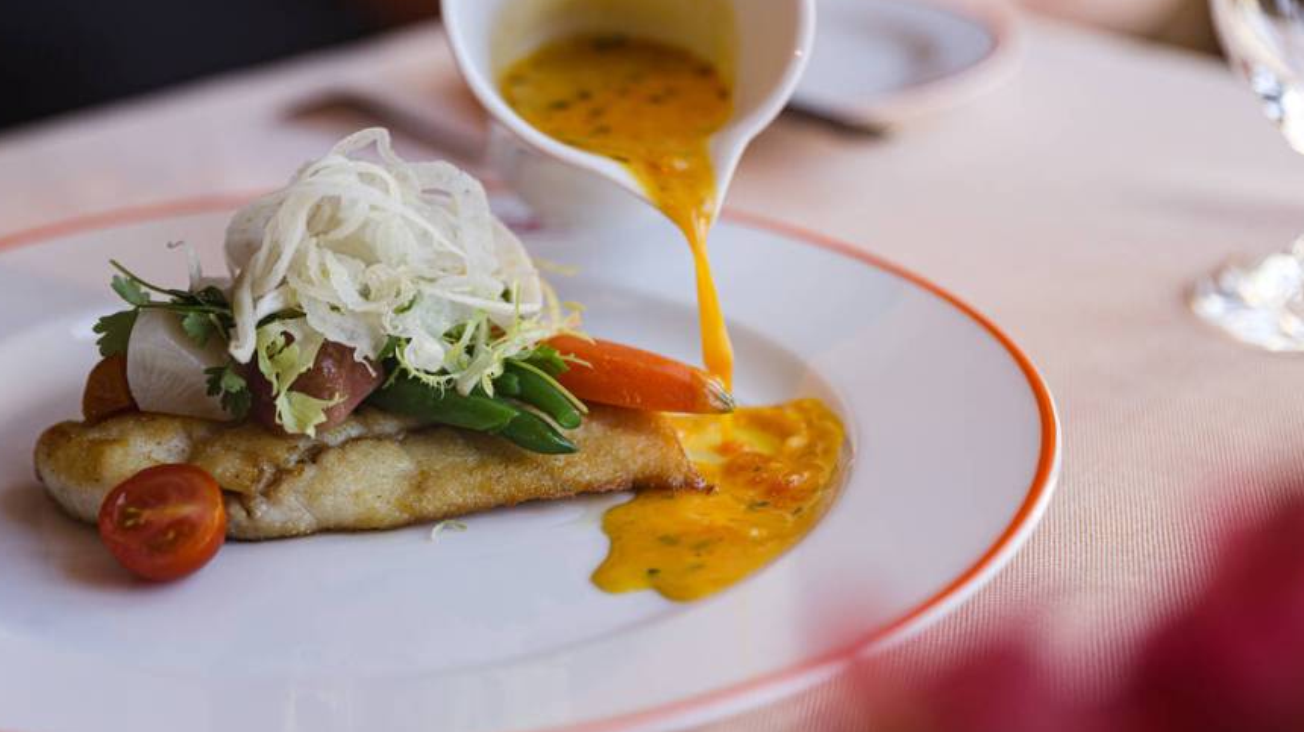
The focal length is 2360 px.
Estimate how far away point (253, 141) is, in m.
0.76
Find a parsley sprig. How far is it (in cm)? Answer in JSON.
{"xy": [193, 322], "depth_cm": 51.8}
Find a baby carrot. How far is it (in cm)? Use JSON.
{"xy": [637, 378], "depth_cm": 54.0}
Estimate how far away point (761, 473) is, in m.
0.54
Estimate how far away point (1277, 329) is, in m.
0.60
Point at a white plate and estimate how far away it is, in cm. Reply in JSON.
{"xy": [898, 53], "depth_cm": 80.5}
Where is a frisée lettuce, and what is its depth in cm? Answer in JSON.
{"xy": [385, 272], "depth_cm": 53.1}
